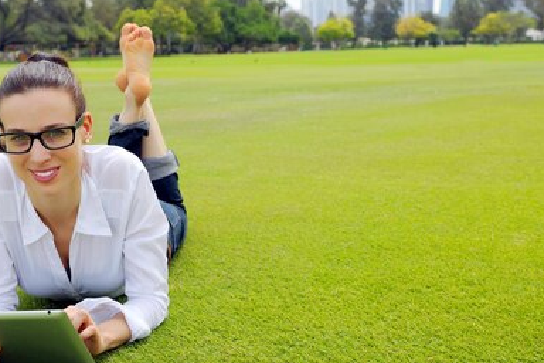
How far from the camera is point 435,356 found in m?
2.35

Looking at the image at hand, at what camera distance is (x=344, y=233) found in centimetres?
392

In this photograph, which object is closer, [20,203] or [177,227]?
[20,203]

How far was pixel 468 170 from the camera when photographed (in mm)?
5760

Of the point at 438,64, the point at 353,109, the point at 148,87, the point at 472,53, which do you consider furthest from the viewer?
the point at 472,53

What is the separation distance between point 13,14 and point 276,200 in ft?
216

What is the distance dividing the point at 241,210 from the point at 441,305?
1992mm

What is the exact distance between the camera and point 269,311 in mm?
2777

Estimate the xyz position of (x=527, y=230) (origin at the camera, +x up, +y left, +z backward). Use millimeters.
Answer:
(-276, -1456, -3905)

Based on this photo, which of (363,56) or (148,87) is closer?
(148,87)

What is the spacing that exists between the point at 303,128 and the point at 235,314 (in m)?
6.45

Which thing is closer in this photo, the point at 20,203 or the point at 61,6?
the point at 20,203

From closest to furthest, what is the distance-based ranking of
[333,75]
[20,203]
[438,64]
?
1. [20,203]
2. [333,75]
3. [438,64]

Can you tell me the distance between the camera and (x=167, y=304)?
8.48 feet

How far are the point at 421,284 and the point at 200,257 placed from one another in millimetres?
1157

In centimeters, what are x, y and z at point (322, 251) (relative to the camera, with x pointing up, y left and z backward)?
(-37, -26, -357)

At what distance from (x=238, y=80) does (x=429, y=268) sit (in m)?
18.9

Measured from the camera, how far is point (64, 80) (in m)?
2.23

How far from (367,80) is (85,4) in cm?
5318

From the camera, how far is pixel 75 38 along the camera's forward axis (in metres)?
64.7

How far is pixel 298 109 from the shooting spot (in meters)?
11.6

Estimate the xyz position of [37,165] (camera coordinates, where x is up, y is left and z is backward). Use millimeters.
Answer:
(54, 782, -2207)

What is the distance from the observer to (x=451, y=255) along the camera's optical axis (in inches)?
136
